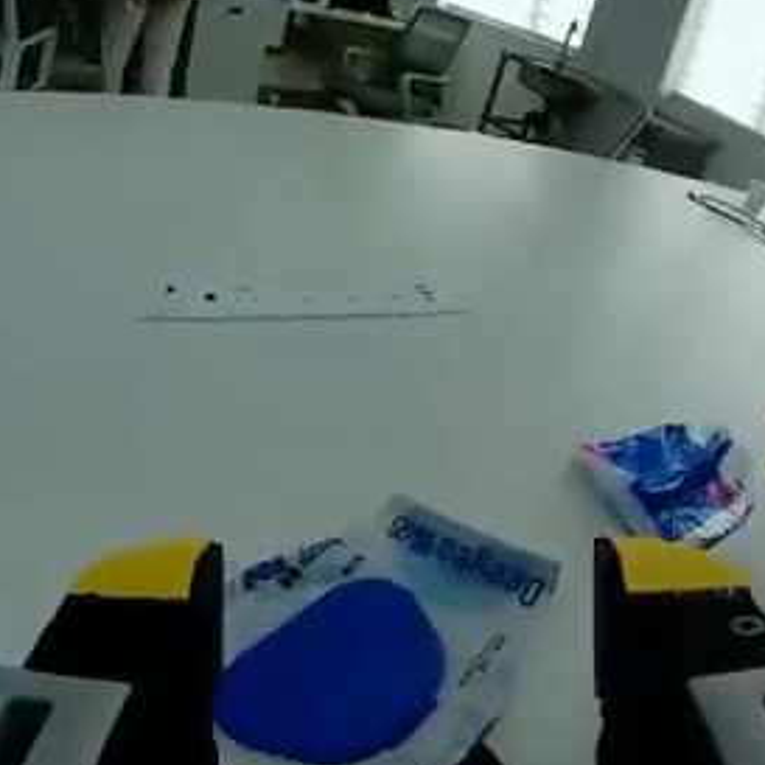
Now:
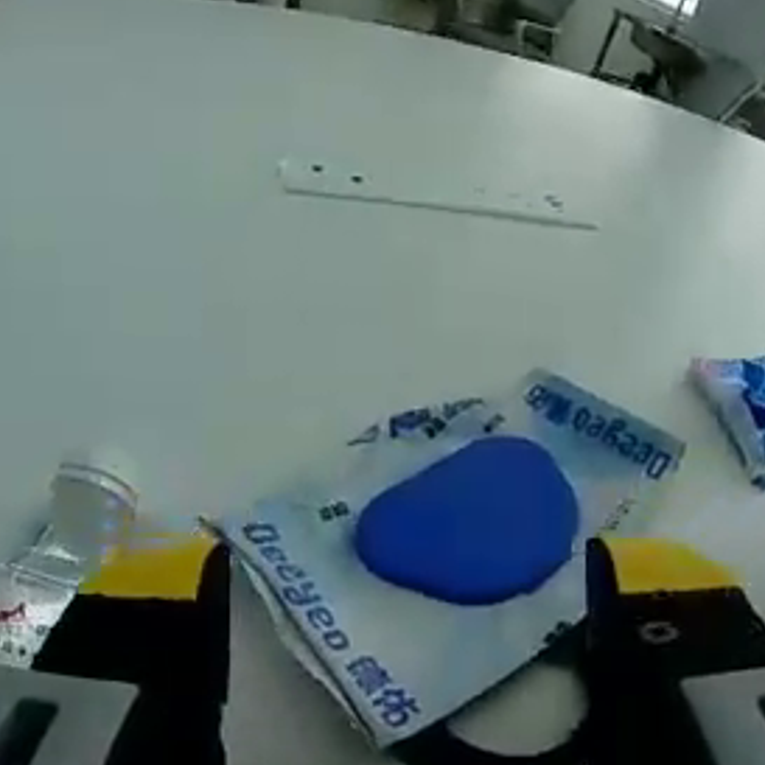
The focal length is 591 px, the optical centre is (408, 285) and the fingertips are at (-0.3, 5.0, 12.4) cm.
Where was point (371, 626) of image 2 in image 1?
out of view
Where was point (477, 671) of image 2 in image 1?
out of view
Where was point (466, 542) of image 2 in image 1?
[326, 700]
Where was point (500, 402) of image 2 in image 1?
[360, 538]
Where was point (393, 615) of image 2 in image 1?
out of view
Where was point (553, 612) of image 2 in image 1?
out of view
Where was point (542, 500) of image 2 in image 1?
[404, 646]
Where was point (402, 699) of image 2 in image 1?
out of view
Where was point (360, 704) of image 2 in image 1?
out of view
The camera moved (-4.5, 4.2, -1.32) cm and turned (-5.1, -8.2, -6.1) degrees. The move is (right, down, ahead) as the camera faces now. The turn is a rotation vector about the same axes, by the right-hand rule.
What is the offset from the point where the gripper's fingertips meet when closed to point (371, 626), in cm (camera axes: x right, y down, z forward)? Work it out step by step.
Same point in image 1: out of view, so can't triangulate
Depth ≈ 18.3 cm
Right of the camera ≈ -1.3 cm
Down from the camera ≈ 12.0 cm
Offset = (right, down, depth) - fingertips = (-1.3, 12.0, 18.3) - (-0.3, 5.0, 12.4) = (-1.0, 7.0, 5.9) cm
Between the fingers? no
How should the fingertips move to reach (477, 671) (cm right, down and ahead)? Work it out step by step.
Same point in image 1: out of view, so can't triangulate
Depth ≈ 17.1 cm
Right of the camera ≈ 2.4 cm
Down from the camera ≈ 13.2 cm
Offset = (right, down, depth) - fingertips = (2.4, 13.2, 17.1) - (-0.3, 5.0, 12.4) = (2.7, 8.2, 4.7) cm
Between the fingers? no
